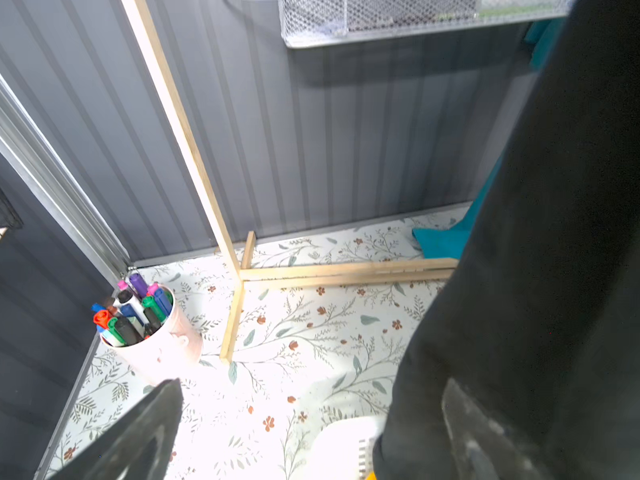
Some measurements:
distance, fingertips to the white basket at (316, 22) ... 13 inches
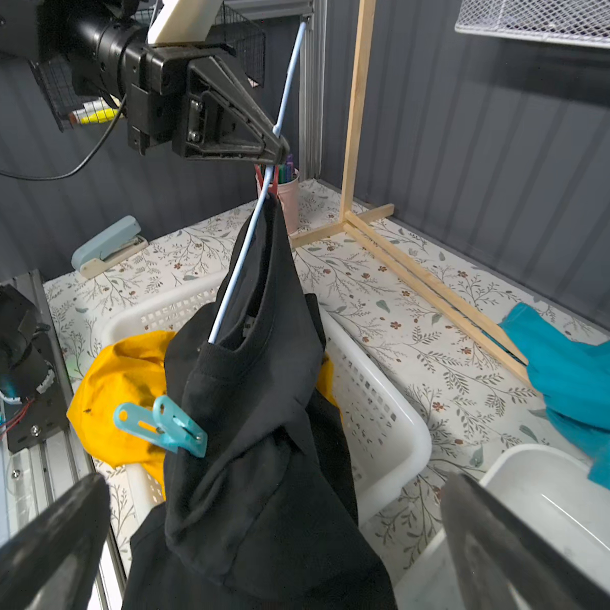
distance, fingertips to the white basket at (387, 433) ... 12 inches
